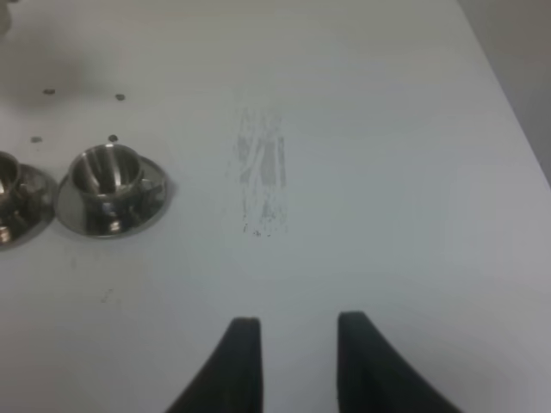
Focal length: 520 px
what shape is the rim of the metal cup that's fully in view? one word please round
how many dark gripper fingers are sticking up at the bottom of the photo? there are two gripper fingers.
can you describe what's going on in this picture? a mostly empty pale tabletop is seen from above, with shiny metal cups on saucers over at the left, one of them cut off by the edge. there are a few small dark marks near them and a scuffed patch around the upper middle. two dark gripper fingers poke in from the bottom.
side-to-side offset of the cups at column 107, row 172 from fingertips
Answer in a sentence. To be in line with the cups at column 107, row 172, the fingertips should slide 5.7 inches left.
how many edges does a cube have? a cube has 12 edges.
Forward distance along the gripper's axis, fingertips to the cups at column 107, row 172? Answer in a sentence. Moving straight along its axis, the tool tip reaches the level of the cups at column 107, row 172 after 12.6 inches.
